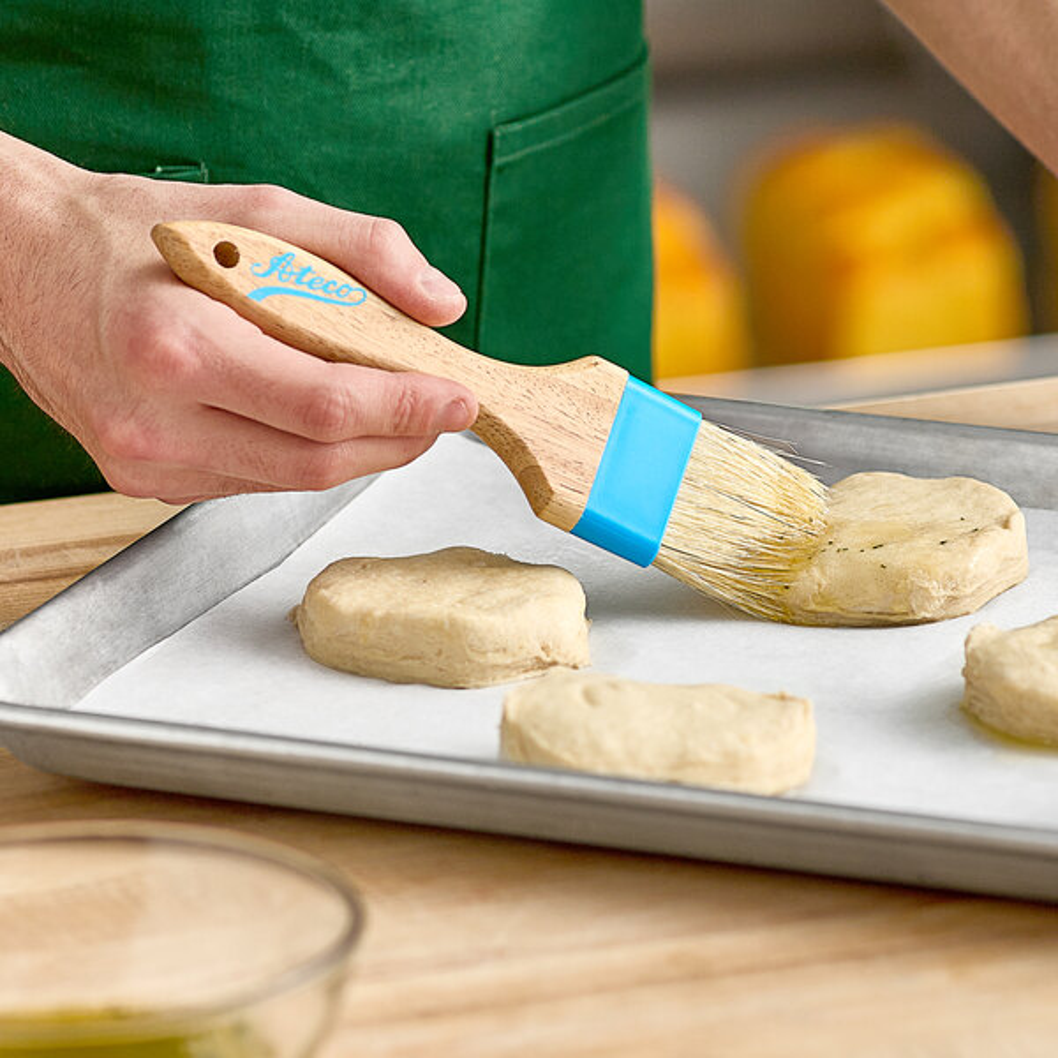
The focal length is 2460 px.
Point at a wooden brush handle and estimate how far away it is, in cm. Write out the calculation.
Position in the image: (392, 341)
Opposite edges: (159, 224), (600, 454)
Size in the image = √((600 − 159)² + (454 − 224)²) = 497 px
Actual size ≈ 14.7 cm
Depth = focal length × actual size ÷ size in the image = 2460 × 14.7 ÷ 497 = 72.8 cm
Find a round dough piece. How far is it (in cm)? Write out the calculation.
Position in the image: (662, 732)
Opposite edges: (503, 715), (813, 746)
Size in the image = √((813 − 503)² + (746 − 715)²) = 312 px
Actual size ≈ 8.2 cm
Depth = focal length × actual size ÷ size in the image = 2460 × 8.2 ÷ 312 = 64.7 cm
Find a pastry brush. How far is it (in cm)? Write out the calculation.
Position in the image: (549, 427)
Opposite edges: (157, 226), (808, 554)
Size in the image = √((808 − 157)² + (554 − 226)²) = 729 px
Actual size ≈ 22.2 cm
Depth = focal length × actual size ÷ size in the image = 2460 × 22.2 ÷ 729 = 74.9 cm
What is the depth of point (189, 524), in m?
0.789
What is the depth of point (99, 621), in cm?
73.3
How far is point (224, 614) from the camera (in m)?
0.779
